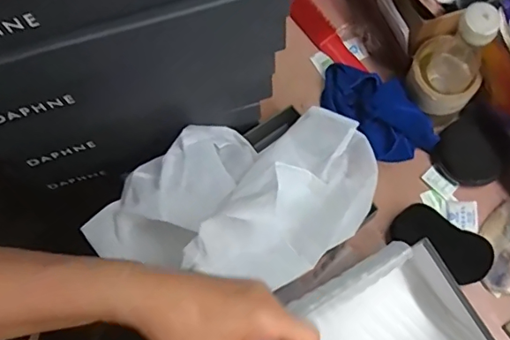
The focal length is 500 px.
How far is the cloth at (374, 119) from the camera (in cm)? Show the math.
Opposite edges: (336, 63), (429, 153)
Real size ≈ 17.1 cm
Size in the image = √((429 − 336)² + (153 − 63)²) = 129 px
Distance from the camera = focal length × real size ÷ size in the image = 500 × 17.1 ÷ 129 = 66.3 cm
